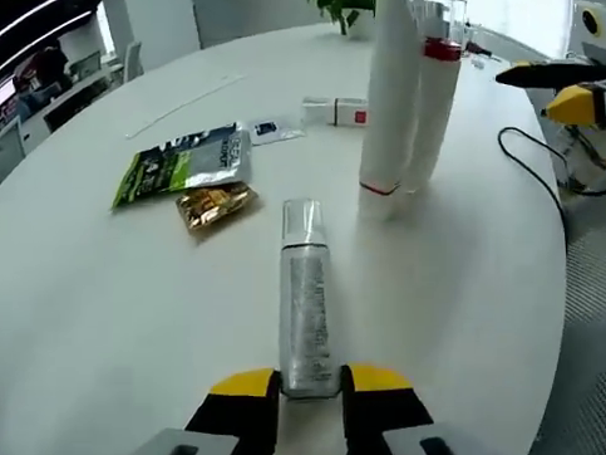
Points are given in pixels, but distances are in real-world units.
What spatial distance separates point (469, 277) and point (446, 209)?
67 millimetres

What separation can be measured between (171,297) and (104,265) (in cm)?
8.7

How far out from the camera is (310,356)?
4.10 inches

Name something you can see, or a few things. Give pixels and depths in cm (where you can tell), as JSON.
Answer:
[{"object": "clear bottle", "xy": [304, 307]}, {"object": "table", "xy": [82, 321], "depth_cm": 15.0}]

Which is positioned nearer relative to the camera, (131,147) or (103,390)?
(103,390)

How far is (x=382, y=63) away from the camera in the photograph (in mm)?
107

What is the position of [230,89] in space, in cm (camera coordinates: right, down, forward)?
(-12.9, -25.0, 42.1)

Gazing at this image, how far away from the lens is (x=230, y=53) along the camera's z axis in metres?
0.70

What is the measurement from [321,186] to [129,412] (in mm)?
229

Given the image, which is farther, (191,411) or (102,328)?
(102,328)

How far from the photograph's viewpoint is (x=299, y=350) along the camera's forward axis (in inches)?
4.19

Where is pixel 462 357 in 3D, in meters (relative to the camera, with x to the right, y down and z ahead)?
(0.098, 0.077, 0.126)

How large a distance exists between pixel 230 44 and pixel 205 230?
98.8 cm

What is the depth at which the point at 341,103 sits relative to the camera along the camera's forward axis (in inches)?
10.93

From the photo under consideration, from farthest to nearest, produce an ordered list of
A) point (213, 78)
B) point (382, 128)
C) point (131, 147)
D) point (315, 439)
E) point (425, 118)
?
1. point (213, 78)
2. point (131, 147)
3. point (425, 118)
4. point (382, 128)
5. point (315, 439)

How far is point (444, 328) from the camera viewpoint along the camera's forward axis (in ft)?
0.46

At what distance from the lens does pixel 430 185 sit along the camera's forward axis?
225 millimetres

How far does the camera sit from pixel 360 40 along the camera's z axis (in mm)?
754
